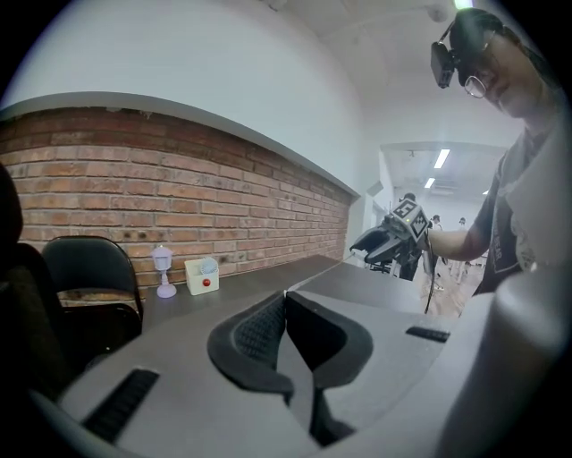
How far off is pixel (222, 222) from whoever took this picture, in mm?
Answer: roughly 593 millimeters
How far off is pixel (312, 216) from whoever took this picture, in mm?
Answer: roughly 1084 millimeters
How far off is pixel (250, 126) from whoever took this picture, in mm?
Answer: roughly 475 millimeters
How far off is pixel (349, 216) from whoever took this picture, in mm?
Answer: roughly 1676 millimeters
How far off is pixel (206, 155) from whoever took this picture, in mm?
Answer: roughly 498 millimeters
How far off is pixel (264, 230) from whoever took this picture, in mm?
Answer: roughly 769 millimeters
